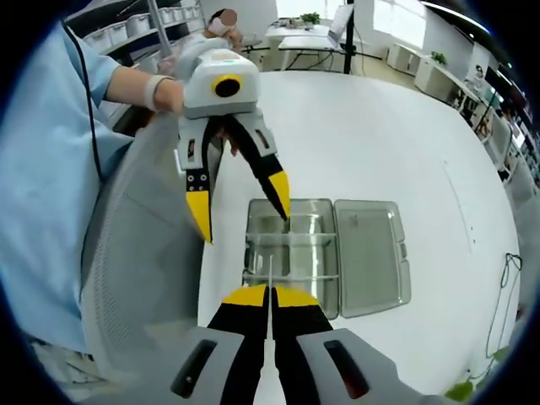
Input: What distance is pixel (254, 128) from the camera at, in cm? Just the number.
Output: 17.7
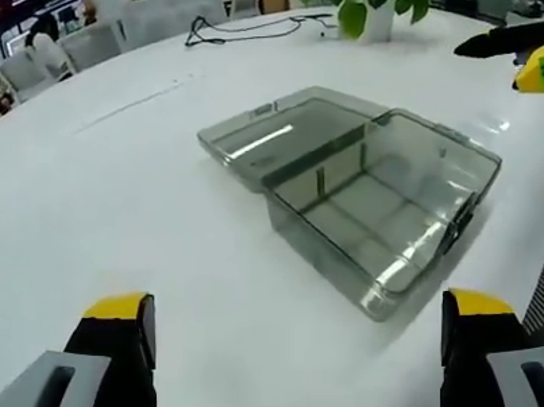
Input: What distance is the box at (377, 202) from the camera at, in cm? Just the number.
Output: 22.2
